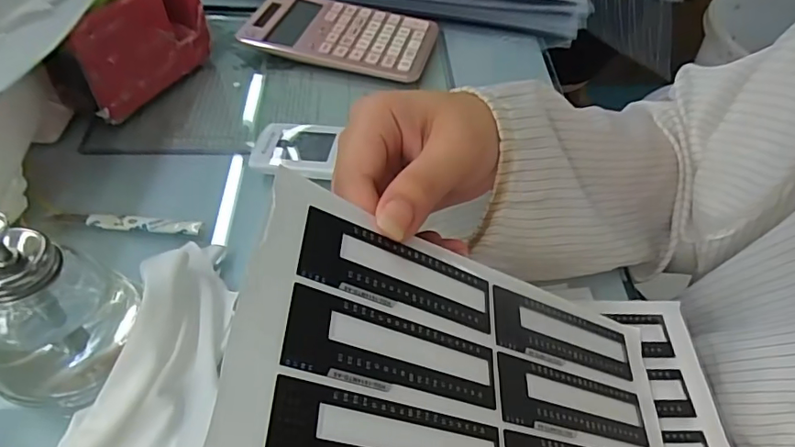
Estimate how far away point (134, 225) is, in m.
0.351
